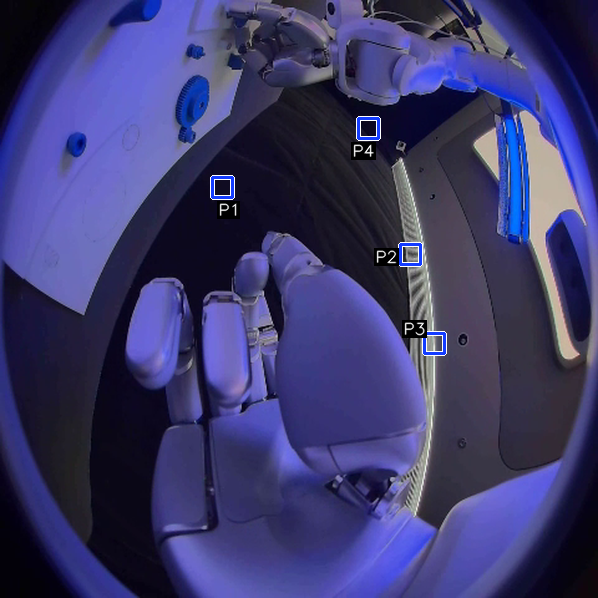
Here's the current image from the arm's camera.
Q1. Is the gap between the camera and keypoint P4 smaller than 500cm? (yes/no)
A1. Yes.

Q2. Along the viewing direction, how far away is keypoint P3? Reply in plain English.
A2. Keypoint P3 appears at a camera distance of 119.1cm.

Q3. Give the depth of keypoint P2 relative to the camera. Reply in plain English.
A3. The picture puts keypoint P2 at a depth of 161.1cm.

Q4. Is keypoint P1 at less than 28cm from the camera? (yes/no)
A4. No.

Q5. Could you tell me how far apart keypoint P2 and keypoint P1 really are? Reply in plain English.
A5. The 3D distance between keypoint P2 and keypoint P1 comes to 190.2cm.

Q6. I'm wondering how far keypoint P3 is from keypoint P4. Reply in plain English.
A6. As the crow flies, keypoint P4 to keypoint P3 is 272.7cm.

